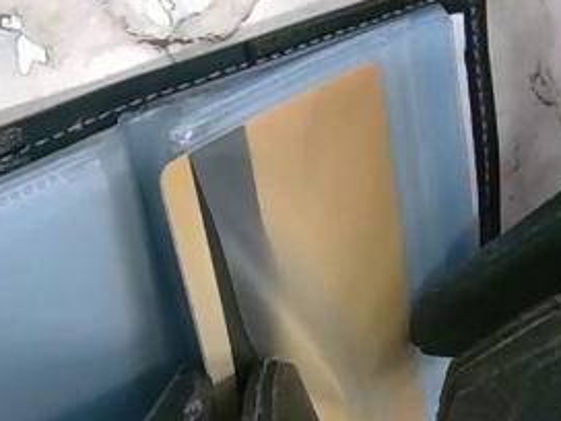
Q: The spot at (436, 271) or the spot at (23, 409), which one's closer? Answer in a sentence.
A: Depth-wise, of the spot at (23, 409) and the spot at (436, 271), the nearer is the spot at (23, 409).
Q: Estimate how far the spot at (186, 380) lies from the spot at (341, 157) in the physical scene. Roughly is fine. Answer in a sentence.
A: The distance of the spot at (341, 157) from the spot at (186, 380) is about 0.05 m.
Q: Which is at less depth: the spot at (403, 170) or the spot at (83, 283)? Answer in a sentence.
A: Of the spot at (403, 170) and the spot at (83, 283), nearest the camera position is the spot at (83, 283).
